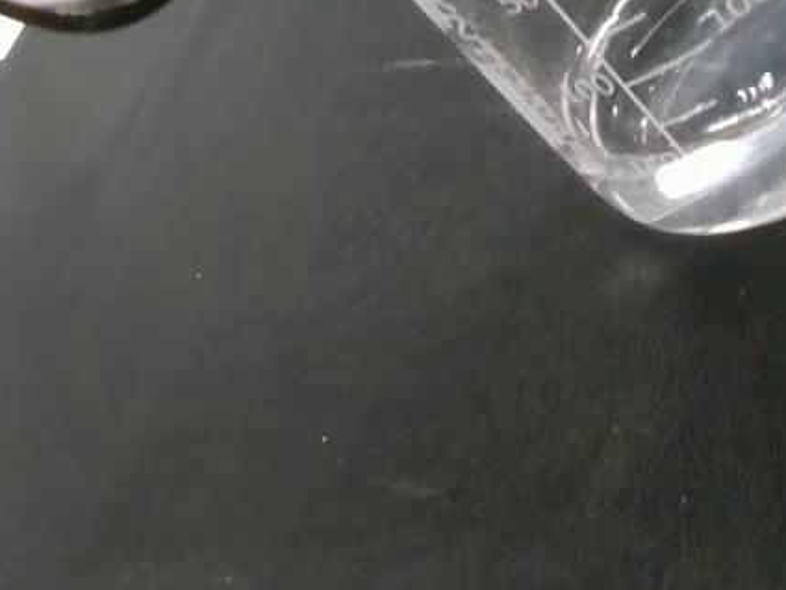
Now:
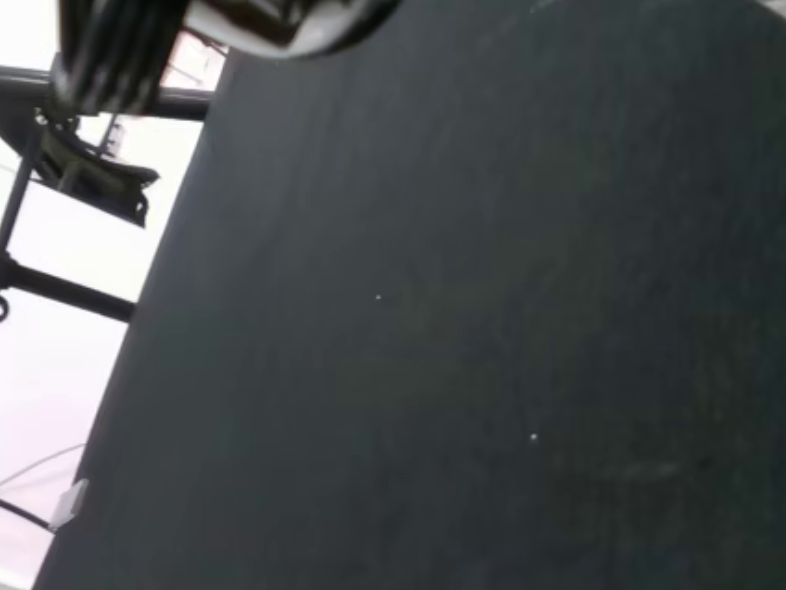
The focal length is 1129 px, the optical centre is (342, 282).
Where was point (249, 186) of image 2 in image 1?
[70, 116]
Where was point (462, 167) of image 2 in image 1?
[297, 184]
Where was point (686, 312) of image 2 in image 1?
[465, 374]
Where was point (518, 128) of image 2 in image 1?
[354, 169]
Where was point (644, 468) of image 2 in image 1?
[409, 486]
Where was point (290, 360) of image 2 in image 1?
[96, 306]
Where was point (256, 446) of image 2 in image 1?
[48, 376]
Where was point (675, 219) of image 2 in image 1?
[471, 297]
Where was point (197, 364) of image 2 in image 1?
out of view
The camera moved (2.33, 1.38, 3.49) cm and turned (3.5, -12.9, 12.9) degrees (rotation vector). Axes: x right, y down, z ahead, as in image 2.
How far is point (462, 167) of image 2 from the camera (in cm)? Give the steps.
Same point in image 1: (297, 184)
Lens distortion: small
With the camera's turn undone = (297, 184) rotated by (-3.5, 12.9, -12.9) degrees = (538, 236)
Disparity in x = 538 - 462 = 76 px
Pixels from centre = 538 - 342 = 196 px
Depth = (focal length * move right - pixels from centre * move ahead) / disparity = (1129 * 2.33 - 196 * 3.49) / 76 = (2630.57 - 684.04) / 76 = 1946.53 / 76 = 25.6 cm
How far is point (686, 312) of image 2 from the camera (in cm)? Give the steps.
Same point in image 1: (465, 374)
Lens distortion: small
With the camera's turn undone = (465, 374) rotated by (-3.5, 12.9, -12.9) degrees = (760, 389)
Disparity in y = 389 - 312 = 77 px
Pixels from centre = 389 - 282 = 107 px
Depth = (focal length * move down - pixels from centre * move ahead) / disparity = (1129 * 1.38 - 107 * 3.49) / 77 = (1558.02 - 373.43) / 77 = 1184.59 / 77 = 15.4 cm
